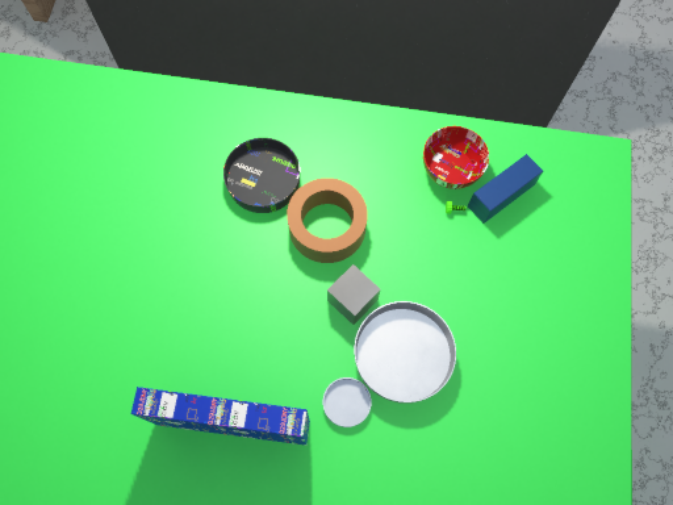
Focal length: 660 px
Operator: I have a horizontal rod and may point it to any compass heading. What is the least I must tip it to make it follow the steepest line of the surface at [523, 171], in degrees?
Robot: 0 deg
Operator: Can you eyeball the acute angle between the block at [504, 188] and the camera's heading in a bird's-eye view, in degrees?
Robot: 51 deg
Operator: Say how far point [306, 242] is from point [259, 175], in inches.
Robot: 6 inches
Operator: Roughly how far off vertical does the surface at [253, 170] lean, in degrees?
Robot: 90 deg
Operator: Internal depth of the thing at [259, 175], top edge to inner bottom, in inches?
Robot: 1 inch
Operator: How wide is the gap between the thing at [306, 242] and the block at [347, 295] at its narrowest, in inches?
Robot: 1 inch
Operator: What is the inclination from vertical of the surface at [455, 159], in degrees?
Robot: 90 deg
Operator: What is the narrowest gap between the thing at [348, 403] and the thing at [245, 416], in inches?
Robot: 1 inch
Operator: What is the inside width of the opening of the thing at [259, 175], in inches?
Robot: 4 inches
